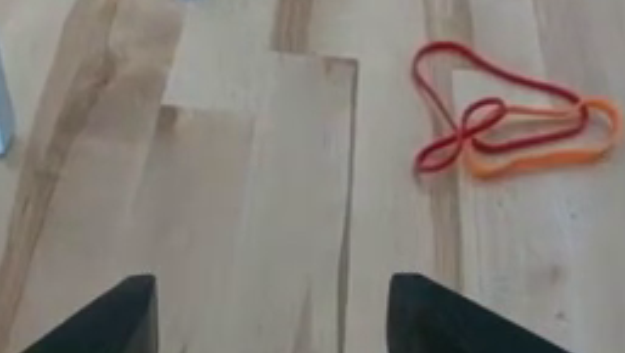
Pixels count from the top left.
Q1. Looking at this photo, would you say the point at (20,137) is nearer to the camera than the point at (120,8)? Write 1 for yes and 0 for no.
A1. 1

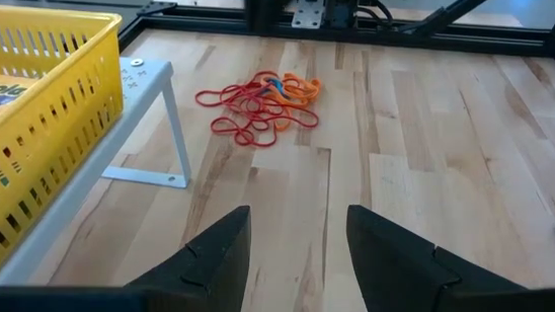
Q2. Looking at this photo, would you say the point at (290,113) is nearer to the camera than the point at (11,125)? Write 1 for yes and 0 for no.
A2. 0

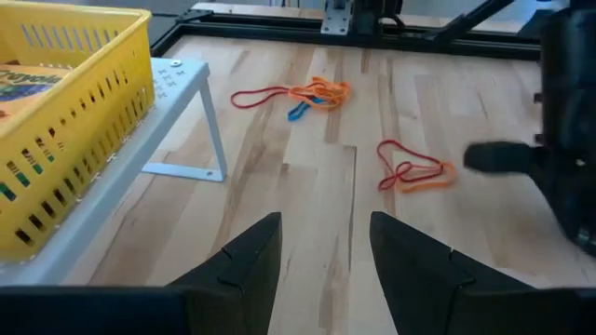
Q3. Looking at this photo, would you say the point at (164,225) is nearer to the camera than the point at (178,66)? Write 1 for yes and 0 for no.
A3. 0

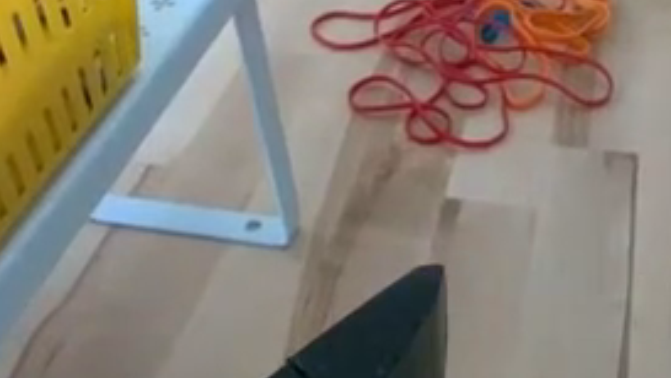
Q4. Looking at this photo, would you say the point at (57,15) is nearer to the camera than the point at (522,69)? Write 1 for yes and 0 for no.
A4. 1

